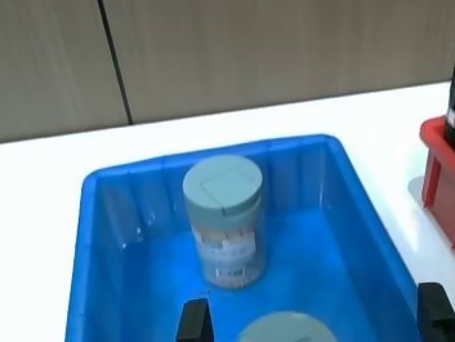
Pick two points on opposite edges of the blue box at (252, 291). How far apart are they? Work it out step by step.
True size ≈ 16.9 cm
Edges: (69, 311), (409, 275)
Size in the image = sqrt((409 - 69)^2 + (311 - 275)^2) = 342 px
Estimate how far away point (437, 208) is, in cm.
38.8
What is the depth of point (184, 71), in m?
0.483
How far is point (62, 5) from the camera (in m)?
0.419
